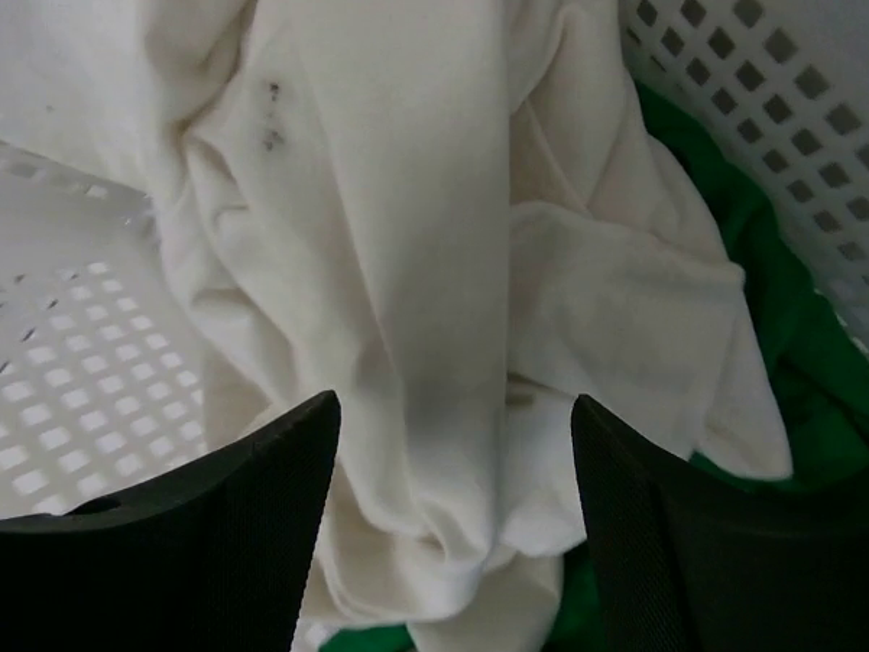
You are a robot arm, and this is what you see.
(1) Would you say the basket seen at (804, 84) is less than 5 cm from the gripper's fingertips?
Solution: No.
